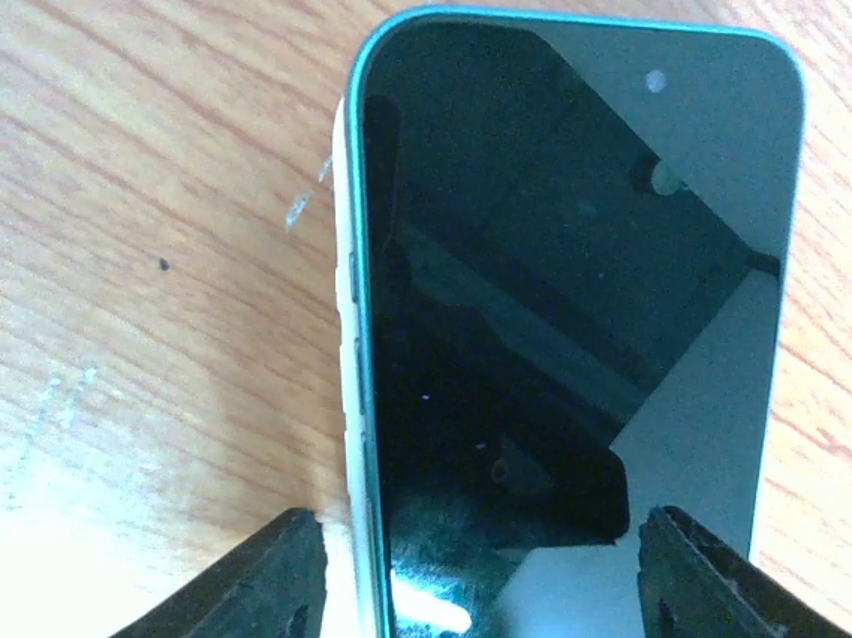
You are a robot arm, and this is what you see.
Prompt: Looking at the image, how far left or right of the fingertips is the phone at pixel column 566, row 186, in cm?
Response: Right by 1.2 cm

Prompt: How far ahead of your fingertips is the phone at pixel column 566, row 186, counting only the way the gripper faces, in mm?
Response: Approximately 16 mm

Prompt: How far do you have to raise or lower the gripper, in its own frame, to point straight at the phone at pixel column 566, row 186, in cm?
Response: Up by 5.4 cm

